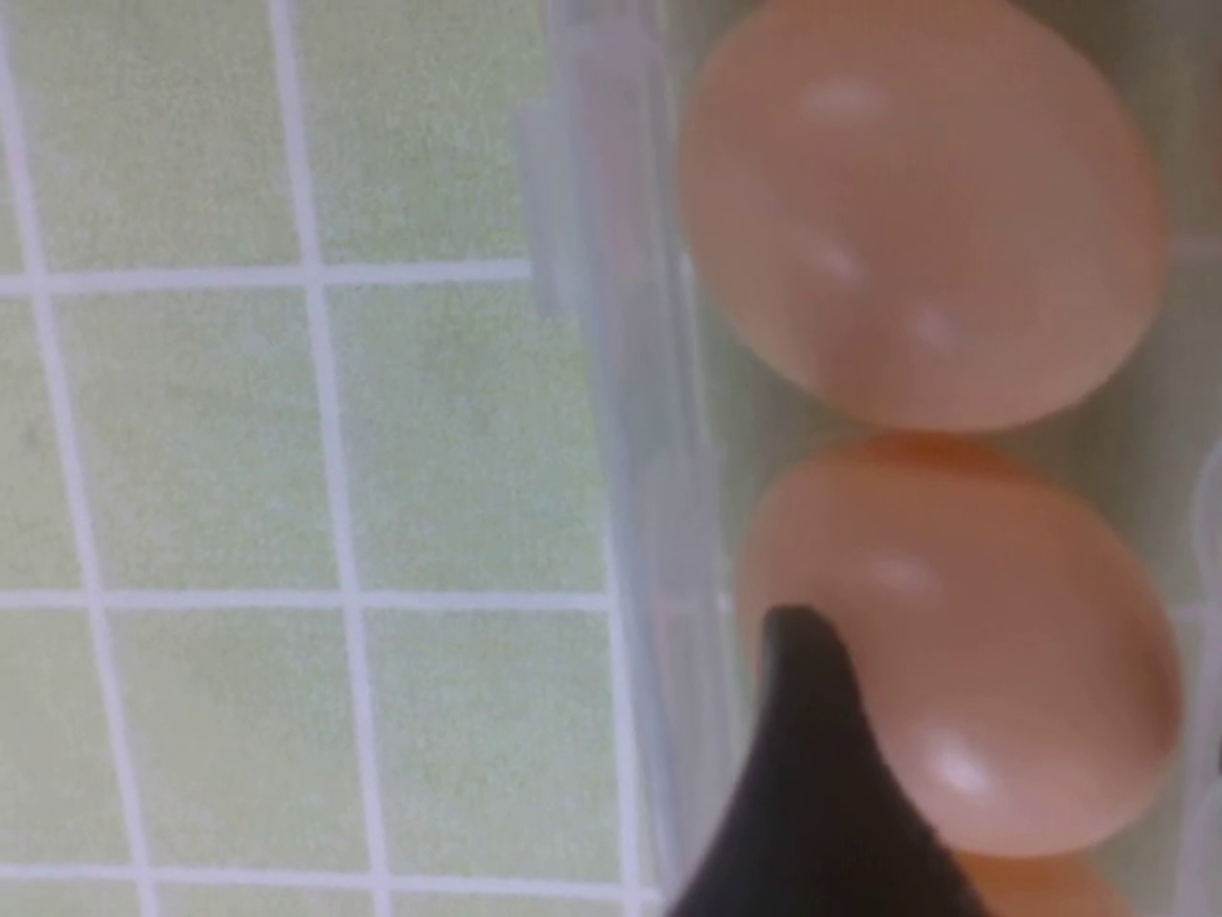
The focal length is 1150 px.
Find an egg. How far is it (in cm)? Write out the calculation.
Location: (974, 650)
Endpoints: (803, 463), (1149, 802)
Apparent size = √((1149 - 803)² + (802 - 463)²) = 484 px
Physical size ≈ 5.3 cm
Distance = focal length · physical size / apparent size = 1150 · 5.3 / 484 = 12.6 cm
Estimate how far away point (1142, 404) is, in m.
0.15
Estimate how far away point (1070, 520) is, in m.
0.13
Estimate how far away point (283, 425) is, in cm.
16.9
